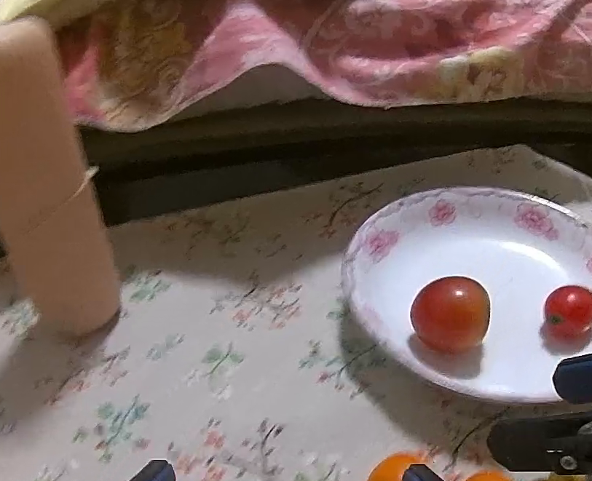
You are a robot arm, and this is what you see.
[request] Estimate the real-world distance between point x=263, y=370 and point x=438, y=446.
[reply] around 101 mm
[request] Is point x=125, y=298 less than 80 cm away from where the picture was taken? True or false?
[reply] true
